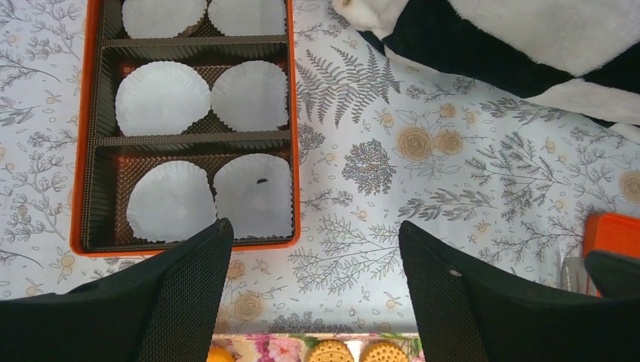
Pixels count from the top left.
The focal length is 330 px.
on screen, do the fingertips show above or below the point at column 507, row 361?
above
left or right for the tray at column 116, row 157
left
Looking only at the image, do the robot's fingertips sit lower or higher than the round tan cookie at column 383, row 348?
higher
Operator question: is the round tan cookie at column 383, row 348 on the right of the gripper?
yes
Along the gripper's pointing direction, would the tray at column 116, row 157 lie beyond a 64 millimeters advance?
yes
